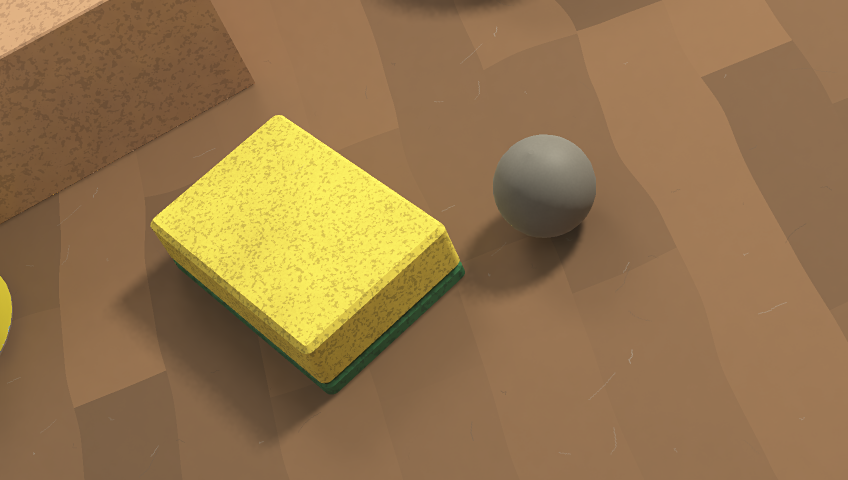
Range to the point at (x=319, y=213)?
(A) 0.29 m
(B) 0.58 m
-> (B) 0.58 m
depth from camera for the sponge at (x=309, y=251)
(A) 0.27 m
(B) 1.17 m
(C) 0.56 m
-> (C) 0.56 m
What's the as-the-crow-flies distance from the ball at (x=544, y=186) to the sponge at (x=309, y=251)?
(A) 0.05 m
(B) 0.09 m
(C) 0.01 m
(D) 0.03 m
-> (B) 0.09 m
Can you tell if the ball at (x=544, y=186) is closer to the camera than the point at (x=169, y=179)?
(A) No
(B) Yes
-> (B) Yes
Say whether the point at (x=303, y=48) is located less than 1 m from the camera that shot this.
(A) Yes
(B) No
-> (A) Yes
